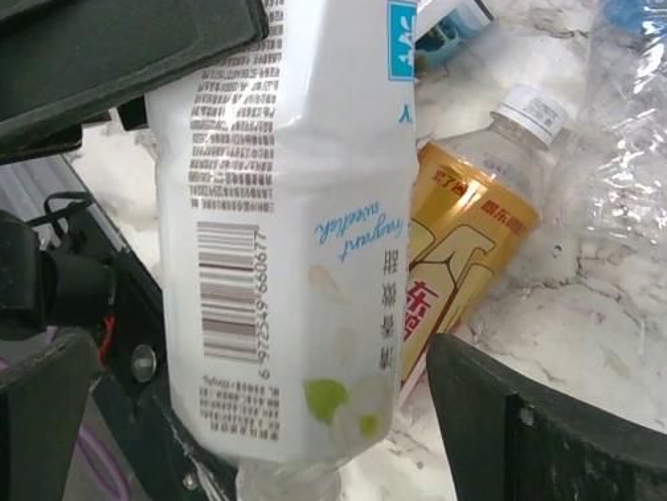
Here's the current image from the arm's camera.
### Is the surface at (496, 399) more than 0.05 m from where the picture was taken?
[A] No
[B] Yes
[B] Yes

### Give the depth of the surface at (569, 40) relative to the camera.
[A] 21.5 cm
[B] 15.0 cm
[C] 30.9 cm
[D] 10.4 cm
[C] 30.9 cm

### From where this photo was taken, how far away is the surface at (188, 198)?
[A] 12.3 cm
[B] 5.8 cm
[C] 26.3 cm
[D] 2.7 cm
[A] 12.3 cm

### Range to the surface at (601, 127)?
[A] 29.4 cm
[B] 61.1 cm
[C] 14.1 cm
[A] 29.4 cm

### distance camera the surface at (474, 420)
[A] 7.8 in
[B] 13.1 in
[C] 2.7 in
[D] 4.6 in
[D] 4.6 in

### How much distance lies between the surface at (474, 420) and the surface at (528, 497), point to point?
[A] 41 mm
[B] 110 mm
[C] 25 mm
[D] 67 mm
[C] 25 mm

